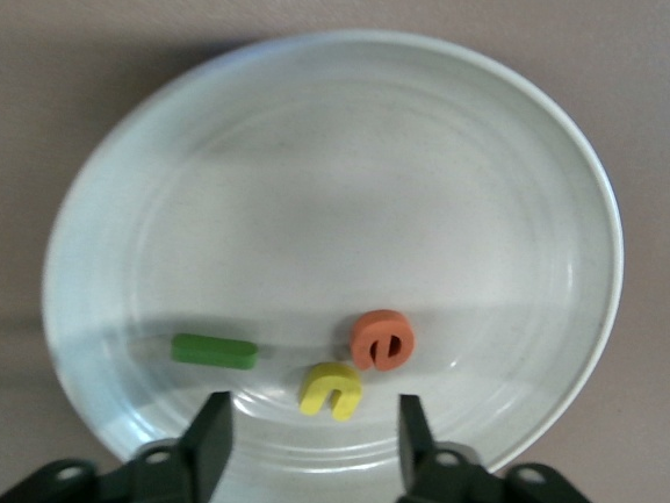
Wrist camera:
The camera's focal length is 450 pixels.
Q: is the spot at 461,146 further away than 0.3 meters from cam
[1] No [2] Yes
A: [1]
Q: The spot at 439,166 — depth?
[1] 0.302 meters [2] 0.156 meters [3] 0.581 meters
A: [2]
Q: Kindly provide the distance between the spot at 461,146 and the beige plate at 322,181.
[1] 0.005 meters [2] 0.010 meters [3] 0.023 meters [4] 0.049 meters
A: [4]
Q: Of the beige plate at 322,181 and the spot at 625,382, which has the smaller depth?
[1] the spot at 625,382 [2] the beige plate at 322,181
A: [2]
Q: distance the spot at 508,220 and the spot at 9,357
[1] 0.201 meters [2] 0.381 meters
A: [1]
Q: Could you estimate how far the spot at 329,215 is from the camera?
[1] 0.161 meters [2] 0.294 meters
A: [1]
